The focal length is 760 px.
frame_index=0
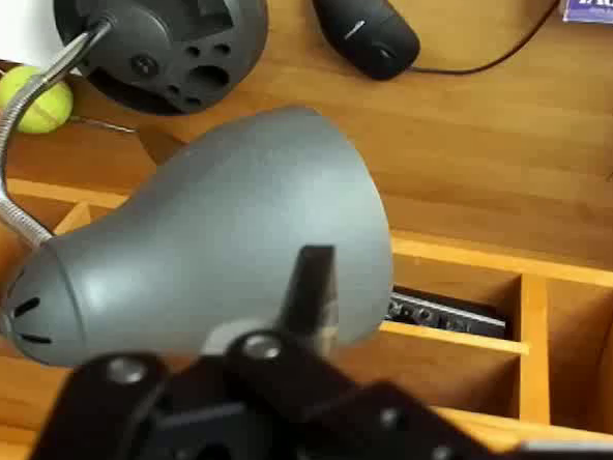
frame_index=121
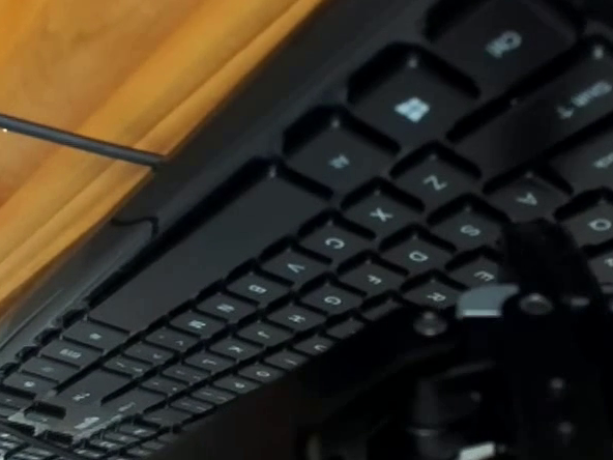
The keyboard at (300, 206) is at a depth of 18.0 centimeters.
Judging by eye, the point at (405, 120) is 14.6 centimeters from the camera.
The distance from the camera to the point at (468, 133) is 14.8 centimeters.
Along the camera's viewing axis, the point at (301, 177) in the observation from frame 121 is 17.2 centimeters out.
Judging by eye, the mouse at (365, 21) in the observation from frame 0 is 60.8 centimeters from the camera.
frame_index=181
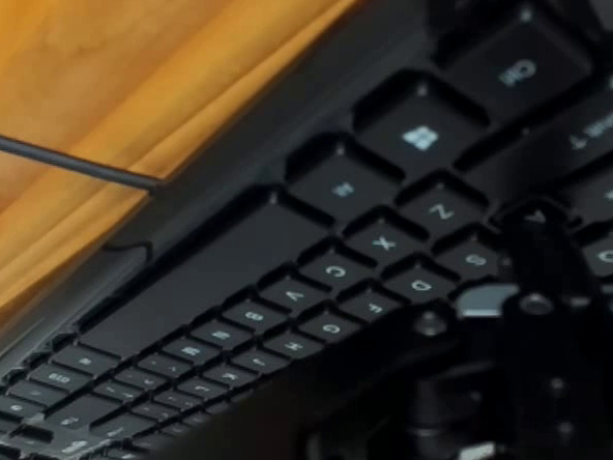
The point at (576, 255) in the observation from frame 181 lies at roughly 14.4 centimeters from the camera.
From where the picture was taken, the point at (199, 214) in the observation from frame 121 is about 19.3 centimeters away.
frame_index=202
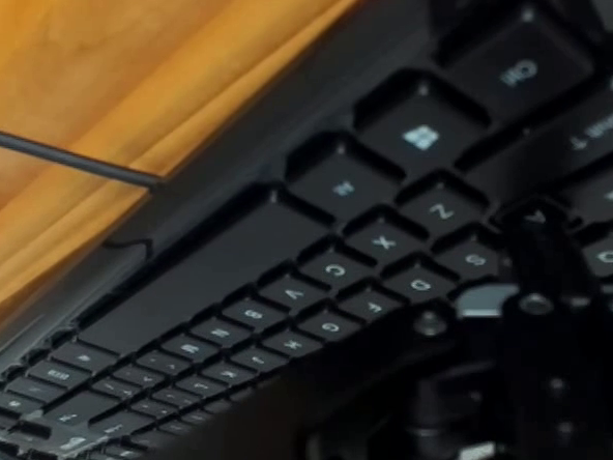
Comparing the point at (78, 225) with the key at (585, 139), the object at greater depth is the point at (78, 225).
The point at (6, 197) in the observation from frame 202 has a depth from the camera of 30.5 centimeters.
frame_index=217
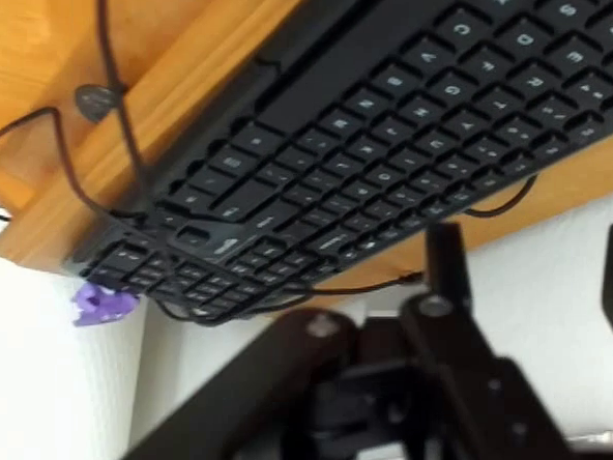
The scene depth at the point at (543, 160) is 31.4 centimeters.
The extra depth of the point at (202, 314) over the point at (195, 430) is 44.8 centimeters.
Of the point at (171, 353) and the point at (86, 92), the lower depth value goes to the point at (86, 92).
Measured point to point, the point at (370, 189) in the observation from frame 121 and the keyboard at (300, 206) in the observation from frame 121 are 1.8 centimeters apart.
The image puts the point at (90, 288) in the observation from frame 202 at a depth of 22.5 centimeters.
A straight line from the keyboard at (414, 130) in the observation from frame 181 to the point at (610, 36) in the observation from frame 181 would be 3.8 centimeters long.
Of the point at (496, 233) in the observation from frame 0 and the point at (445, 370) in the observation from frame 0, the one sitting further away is the point at (496, 233) in the observation from frame 0.
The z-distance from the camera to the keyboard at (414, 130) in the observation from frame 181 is 13.6 centimeters.
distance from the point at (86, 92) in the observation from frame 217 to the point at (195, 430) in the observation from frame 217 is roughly 32.8 centimeters
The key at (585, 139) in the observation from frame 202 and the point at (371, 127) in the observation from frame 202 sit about 3.9 centimeters from each other.
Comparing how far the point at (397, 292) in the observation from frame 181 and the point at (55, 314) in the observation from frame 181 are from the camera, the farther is the point at (55, 314) in the observation from frame 181.
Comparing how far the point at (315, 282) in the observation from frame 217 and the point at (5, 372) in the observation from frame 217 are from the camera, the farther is the point at (5, 372) in the observation from frame 217.
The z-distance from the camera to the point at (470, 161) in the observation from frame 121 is 15.7 centimeters.
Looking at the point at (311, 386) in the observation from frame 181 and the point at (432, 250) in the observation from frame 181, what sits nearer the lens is the point at (311, 386) in the observation from frame 181.
